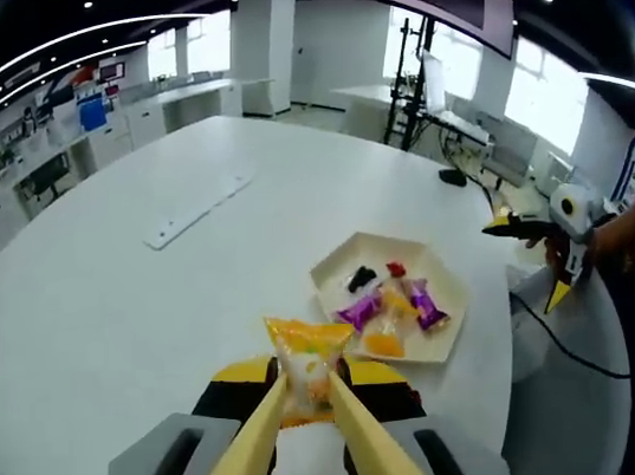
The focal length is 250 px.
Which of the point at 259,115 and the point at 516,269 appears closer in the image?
the point at 516,269

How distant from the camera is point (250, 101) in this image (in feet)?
12.405

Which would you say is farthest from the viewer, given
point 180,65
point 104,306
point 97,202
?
point 180,65

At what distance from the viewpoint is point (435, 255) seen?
1.153 feet

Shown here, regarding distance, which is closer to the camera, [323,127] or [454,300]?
[454,300]

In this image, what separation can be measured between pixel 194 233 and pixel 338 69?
4.761m

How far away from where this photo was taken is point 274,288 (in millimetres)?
325

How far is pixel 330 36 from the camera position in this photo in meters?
3.536

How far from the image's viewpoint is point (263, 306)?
303mm

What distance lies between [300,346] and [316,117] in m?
4.434

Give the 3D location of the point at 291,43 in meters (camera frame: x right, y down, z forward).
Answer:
(-0.408, -3.480, 3.447)

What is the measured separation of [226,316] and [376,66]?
15.586 ft

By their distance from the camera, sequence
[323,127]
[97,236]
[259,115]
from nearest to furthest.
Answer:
1. [97,236]
2. [323,127]
3. [259,115]

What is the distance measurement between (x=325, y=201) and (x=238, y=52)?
4.481m

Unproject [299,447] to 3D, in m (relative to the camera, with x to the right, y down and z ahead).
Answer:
(-0.014, 0.200, 0.176)

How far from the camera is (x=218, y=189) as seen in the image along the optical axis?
0.512m

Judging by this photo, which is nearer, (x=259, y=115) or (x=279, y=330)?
(x=279, y=330)

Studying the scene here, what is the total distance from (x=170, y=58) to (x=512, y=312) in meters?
6.953

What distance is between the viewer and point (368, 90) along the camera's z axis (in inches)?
95.96

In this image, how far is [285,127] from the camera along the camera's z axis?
90.7 centimetres

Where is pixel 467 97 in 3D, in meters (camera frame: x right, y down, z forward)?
(2.627, -2.461, 3.267)

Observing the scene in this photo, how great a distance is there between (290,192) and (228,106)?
277.7 cm

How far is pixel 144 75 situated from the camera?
368.6 centimetres
